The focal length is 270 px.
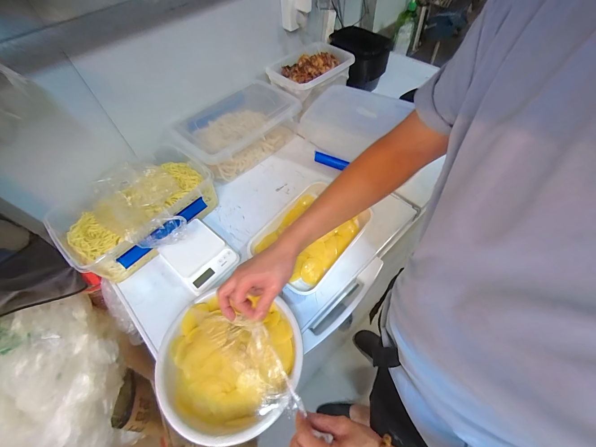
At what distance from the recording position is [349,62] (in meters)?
0.952

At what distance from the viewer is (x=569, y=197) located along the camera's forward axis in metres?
0.159

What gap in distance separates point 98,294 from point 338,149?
898mm

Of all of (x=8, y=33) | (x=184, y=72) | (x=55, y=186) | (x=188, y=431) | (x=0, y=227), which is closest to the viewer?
(x=188, y=431)

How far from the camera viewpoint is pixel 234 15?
0.842 metres

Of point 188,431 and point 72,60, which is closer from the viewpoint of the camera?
point 188,431

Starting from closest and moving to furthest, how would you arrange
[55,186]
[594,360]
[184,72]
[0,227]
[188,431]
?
[594,360]
[188,431]
[0,227]
[55,186]
[184,72]

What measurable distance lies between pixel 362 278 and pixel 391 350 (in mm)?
204

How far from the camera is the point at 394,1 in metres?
1.428

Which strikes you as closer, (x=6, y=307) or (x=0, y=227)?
(x=0, y=227)

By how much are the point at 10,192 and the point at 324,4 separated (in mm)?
1160

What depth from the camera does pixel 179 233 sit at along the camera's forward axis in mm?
610

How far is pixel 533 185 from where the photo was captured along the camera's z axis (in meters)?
0.183

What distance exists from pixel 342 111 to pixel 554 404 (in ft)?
2.711

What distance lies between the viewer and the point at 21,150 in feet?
2.089

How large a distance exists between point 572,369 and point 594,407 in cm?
2.0

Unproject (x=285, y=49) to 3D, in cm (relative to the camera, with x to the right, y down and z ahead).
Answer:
(-5.0, -68.4, 107.0)

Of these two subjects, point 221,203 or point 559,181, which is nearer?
point 559,181

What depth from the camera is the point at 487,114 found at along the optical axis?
0.225m

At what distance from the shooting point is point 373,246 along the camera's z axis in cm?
68.7

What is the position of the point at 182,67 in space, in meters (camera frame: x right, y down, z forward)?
(-0.373, -0.504, 0.884)

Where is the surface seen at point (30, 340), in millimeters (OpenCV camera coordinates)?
(-713, 312, 727)

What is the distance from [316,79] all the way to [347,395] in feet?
4.466
